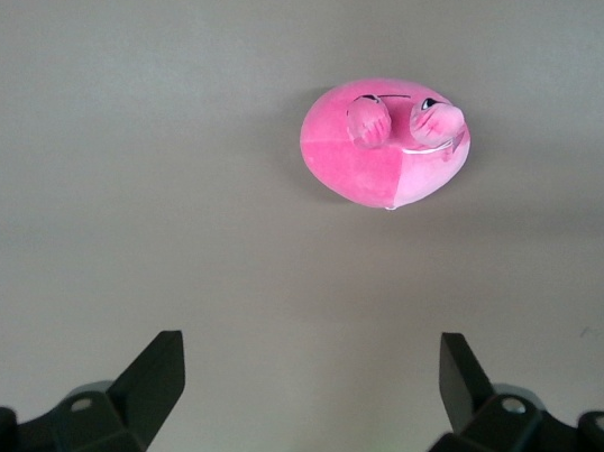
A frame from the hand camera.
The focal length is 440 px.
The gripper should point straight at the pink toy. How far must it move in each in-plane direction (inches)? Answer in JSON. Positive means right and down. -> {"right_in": 2.0, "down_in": -3.5}
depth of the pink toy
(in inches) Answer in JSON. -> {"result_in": 15.6}
